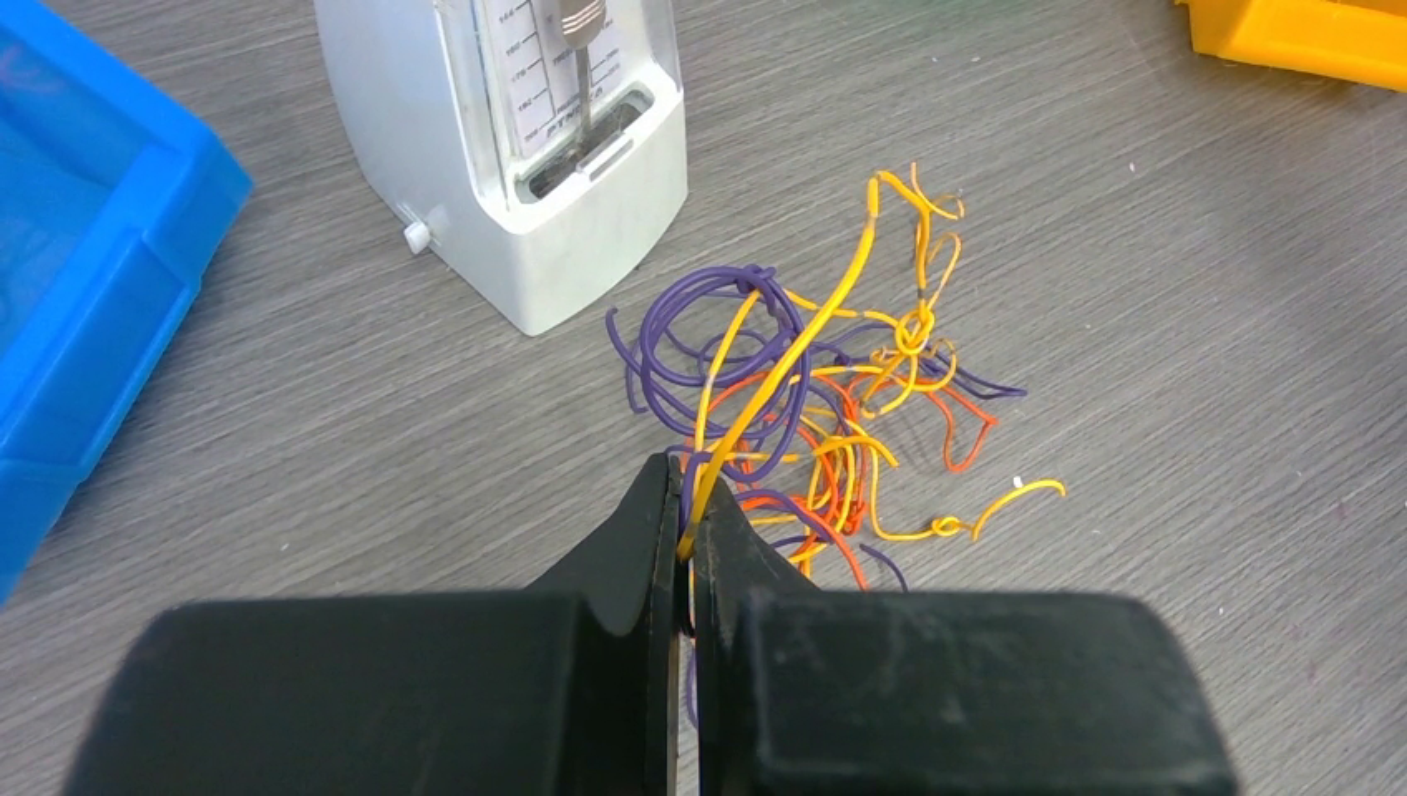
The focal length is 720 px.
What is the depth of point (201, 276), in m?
0.262
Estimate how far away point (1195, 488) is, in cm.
30.0
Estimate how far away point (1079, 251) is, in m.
0.324
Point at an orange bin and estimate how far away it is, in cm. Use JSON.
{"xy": [1326, 37], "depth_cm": 33.1}
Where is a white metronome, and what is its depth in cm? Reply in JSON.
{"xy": [530, 186], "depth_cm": 21.9}
